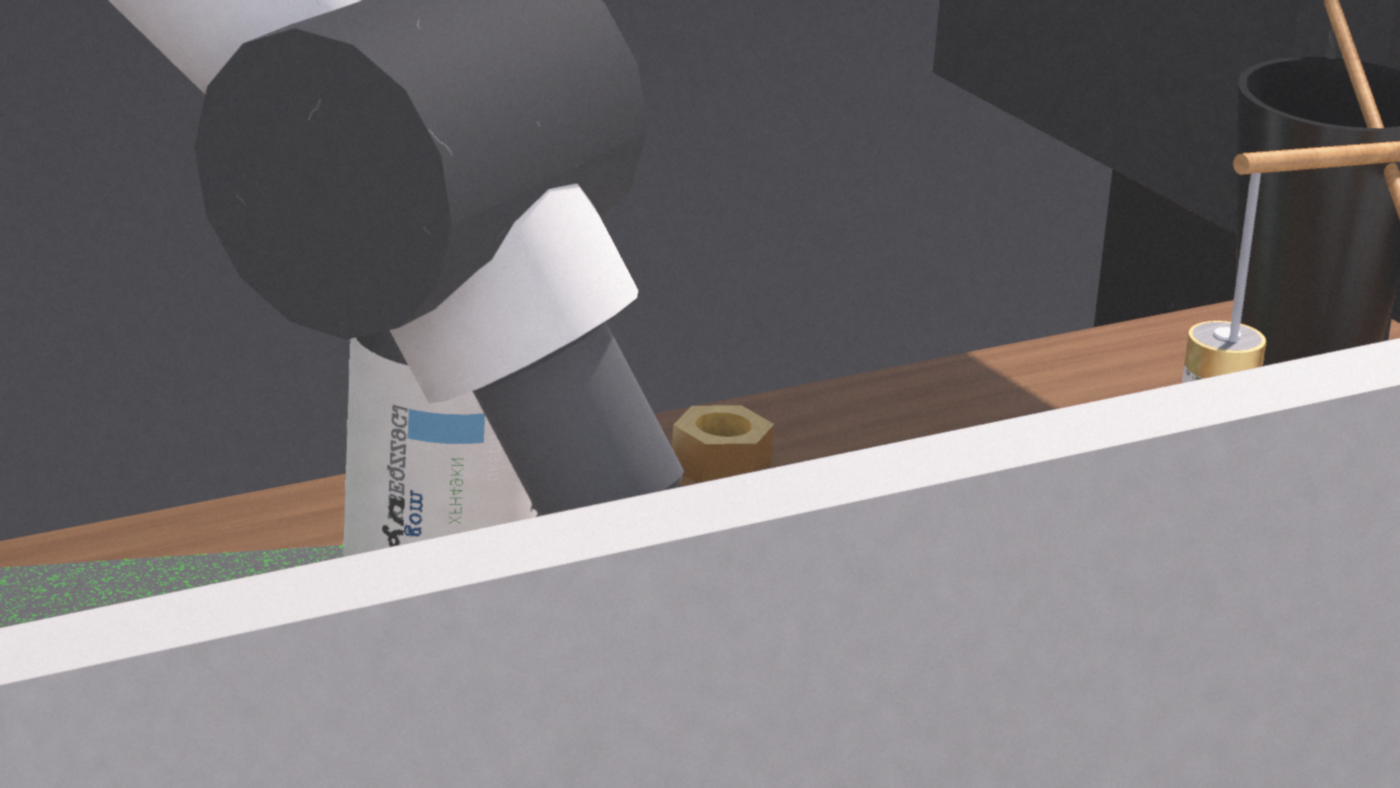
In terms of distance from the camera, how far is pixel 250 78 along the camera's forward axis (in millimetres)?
1126

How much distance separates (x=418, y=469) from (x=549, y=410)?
289 millimetres

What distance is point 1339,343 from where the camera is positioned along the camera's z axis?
1460 mm

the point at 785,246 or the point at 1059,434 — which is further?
the point at 785,246

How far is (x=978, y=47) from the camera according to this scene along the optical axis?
1.854 m

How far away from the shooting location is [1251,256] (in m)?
1.459

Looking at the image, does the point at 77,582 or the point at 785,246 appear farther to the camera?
the point at 785,246

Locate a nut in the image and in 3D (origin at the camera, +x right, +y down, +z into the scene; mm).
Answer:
[722, 442], at (10, 21, 1688)

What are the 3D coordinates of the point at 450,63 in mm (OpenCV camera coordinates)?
(-71, -94, 1116)

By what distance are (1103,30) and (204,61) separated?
700 millimetres

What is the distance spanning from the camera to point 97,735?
2.392ft

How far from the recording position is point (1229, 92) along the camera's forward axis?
1.709 m

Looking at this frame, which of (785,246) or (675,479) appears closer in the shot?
(675,479)

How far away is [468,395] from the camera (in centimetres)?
142.3

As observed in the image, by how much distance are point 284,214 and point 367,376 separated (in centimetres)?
30.3

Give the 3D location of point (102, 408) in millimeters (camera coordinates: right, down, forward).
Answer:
(-493, 12, 3238)

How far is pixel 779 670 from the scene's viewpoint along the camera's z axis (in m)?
0.813

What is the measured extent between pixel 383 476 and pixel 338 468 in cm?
173.1
